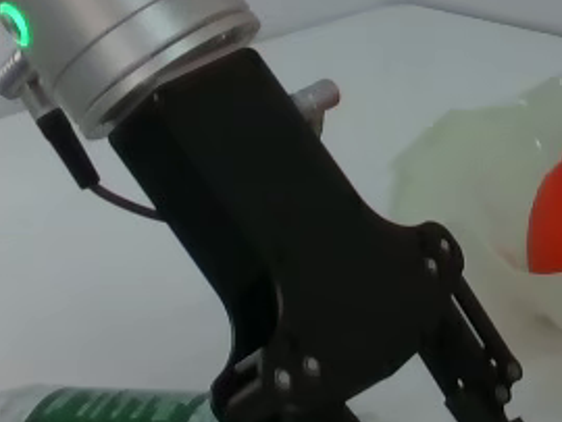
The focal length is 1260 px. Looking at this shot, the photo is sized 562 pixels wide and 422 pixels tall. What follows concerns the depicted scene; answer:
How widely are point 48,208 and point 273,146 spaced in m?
0.458

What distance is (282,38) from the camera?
3.340 feet

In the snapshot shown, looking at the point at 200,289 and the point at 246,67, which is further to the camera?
the point at 200,289

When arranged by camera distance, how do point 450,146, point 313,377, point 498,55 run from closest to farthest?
point 313,377, point 450,146, point 498,55

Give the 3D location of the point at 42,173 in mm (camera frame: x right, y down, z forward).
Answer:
(-144, -23, 800)

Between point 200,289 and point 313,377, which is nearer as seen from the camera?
point 313,377

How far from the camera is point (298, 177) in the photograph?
298 mm

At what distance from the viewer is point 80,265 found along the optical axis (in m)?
0.651

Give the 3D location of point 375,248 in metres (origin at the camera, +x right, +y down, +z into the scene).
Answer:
(0.023, 0.009, 0.303)

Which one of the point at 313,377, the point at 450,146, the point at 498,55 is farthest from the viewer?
the point at 498,55

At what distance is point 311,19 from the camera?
1.032m

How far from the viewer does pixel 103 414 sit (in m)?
0.388

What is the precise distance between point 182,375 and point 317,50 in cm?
48.2

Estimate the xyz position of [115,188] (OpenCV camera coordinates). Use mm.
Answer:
(-95, -14, 750)

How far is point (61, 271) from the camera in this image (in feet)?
2.130

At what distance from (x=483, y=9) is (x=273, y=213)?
2.274 ft

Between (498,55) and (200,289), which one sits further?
(498,55)

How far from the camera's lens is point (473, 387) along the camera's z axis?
0.339 m

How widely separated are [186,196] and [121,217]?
414mm

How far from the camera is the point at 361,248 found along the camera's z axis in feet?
0.986

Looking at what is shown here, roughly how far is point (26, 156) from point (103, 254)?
20.5cm

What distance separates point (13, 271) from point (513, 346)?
11.20 inches

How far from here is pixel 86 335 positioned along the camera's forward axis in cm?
57.5
